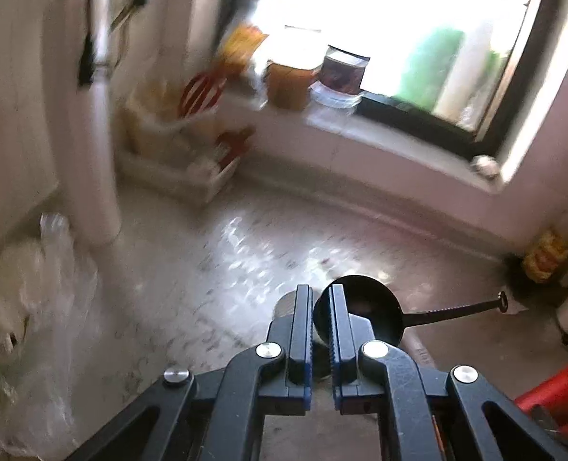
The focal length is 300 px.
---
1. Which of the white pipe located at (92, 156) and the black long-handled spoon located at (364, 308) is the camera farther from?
white pipe
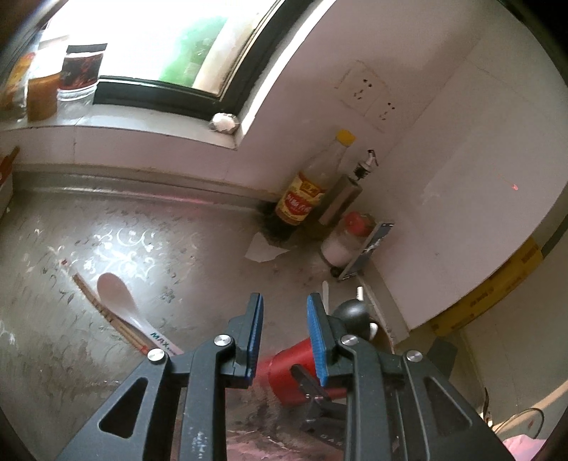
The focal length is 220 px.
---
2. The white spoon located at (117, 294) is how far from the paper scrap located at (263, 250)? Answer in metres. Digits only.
0.270
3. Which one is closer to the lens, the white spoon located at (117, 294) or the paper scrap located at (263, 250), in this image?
white spoon
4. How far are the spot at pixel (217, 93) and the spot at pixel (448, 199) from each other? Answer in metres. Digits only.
0.524
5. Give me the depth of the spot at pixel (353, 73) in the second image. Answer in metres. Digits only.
0.281
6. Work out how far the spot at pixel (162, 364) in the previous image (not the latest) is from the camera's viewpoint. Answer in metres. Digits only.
0.266
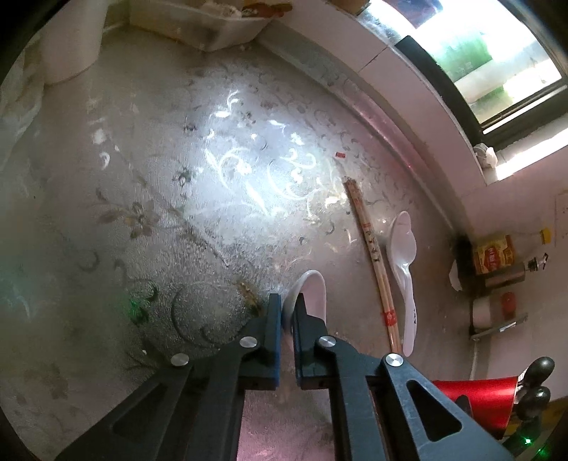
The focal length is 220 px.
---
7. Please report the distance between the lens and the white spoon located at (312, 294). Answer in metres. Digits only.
0.134
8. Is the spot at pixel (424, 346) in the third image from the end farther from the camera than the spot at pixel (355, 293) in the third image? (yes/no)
yes
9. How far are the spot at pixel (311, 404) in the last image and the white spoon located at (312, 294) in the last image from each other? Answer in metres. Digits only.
0.088
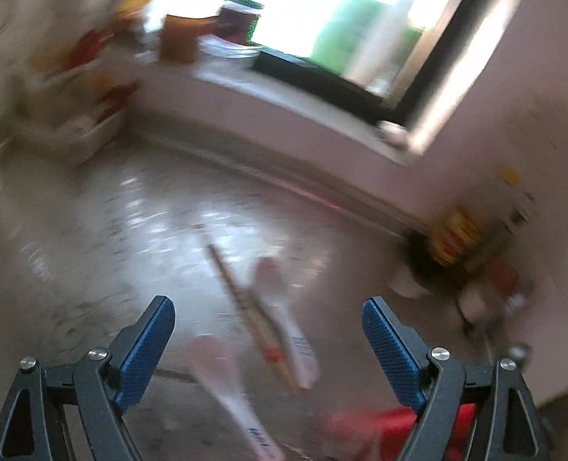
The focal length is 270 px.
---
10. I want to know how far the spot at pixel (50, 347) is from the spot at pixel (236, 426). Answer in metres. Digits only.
0.196
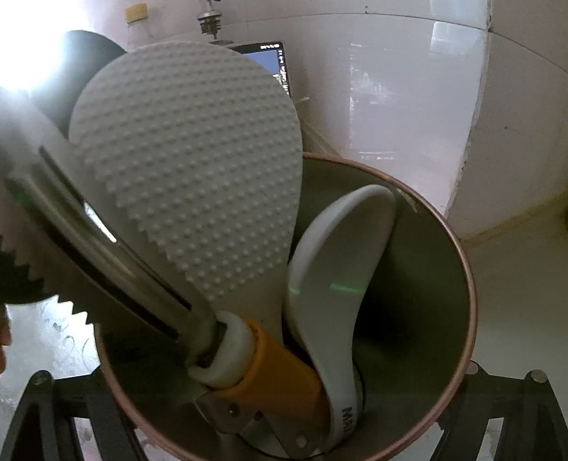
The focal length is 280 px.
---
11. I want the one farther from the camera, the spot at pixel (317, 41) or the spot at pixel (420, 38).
spot at pixel (317, 41)
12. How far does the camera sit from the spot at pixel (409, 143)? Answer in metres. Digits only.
0.159
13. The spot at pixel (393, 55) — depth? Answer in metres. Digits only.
0.140
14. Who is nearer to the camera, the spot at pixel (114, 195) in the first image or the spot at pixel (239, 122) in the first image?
spot at pixel (114, 195) in the first image
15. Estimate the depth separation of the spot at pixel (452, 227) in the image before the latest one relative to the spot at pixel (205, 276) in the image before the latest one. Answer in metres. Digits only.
0.110
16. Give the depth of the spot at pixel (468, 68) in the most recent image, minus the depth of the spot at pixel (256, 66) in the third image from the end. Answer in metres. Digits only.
-0.115
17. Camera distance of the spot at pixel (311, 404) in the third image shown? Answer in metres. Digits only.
0.130
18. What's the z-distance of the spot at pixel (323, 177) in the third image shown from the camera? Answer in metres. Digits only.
0.197
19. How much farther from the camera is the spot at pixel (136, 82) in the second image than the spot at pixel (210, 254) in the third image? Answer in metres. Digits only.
0.130
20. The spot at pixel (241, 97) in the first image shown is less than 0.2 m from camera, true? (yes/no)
no
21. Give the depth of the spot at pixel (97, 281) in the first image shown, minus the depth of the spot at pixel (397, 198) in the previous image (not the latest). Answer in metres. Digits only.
-0.132
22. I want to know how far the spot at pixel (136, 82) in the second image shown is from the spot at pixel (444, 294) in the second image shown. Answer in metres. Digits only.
0.739
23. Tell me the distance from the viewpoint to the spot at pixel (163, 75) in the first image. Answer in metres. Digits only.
0.449
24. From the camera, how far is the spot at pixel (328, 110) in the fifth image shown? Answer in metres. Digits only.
0.257
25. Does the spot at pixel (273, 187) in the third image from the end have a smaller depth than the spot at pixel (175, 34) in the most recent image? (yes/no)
yes
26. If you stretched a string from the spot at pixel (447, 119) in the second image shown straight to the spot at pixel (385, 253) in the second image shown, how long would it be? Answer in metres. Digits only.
0.363
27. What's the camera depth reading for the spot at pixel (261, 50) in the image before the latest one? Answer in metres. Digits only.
0.388
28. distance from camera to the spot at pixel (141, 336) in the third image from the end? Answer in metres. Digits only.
0.094
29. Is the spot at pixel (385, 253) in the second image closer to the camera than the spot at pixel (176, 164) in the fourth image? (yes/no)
no
